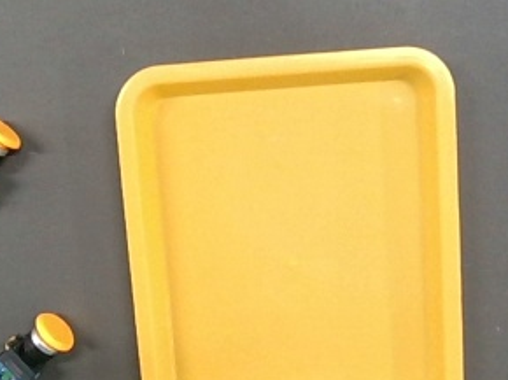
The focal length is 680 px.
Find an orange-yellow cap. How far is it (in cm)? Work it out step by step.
Location: (53, 328)
Opposite edges: (38, 315), (70, 347)
Size in pixels = sqrt((70 - 38)**2 + (347 - 315)**2) = 45 px
Real size ~ 3.9 cm
Distance = focal length * real size / size in pixels = 680 * 3.9 / 45 = 58.9 cm
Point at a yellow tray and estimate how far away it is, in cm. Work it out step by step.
Location: (289, 179)
Opposite edges: (132, 270), (457, 247)
Size in pixels = sqrt((457 - 132)**2 + (270 - 247)**2) = 326 px
Real size ~ 26.4 cm
Distance = focal length * real size / size in pixels = 680 * 26.4 / 326 = 55.1 cm
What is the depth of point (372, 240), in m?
0.570
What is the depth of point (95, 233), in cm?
58.6
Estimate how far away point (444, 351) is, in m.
0.560
